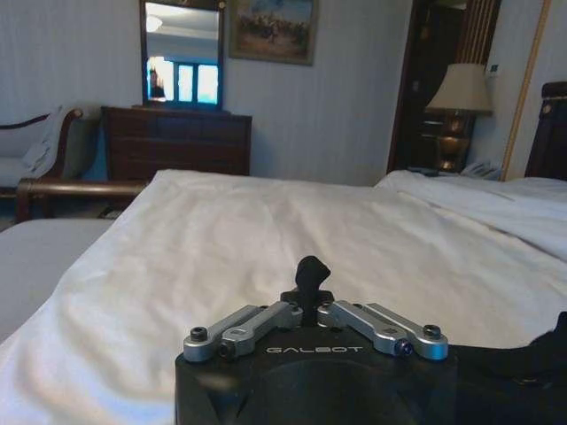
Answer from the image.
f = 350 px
Give the depth of the point at x=209, y=236 relative to the camera. [metres] Use a full sentence.
The camera's distance to the point at x=209, y=236 comes out to 0.8 meters.
Of the point at x=494, y=120 and the point at x=152, y=197, which one is farther from the camera? Use a full sentence.
Of the pair the point at x=152, y=197 and the point at x=494, y=120, the one farther out is the point at x=494, y=120.
How do the point at x=423, y=183 and the point at x=26, y=24 compare, which is closer to the camera? Use a full sentence.
Of the point at x=423, y=183 and the point at x=26, y=24, the shallower in depth is the point at x=423, y=183.
Estimate the real-world distance between the point at x=152, y=197 and the point at x=295, y=141. [metres] Use a full sentence.
Measured point to point, the point at x=152, y=197 and the point at x=295, y=141 are 2.6 meters apart.
Compute the depth of the point at x=373, y=98 in camera coordinates. [metres] Use a full sentence.
The image puts the point at x=373, y=98 at a depth of 3.6 meters.
Report the depth value at the point at x=295, y=141. [metres] Use a full sentence.
Seen from the camera, the point at x=295, y=141 lies at a depth of 3.5 meters.
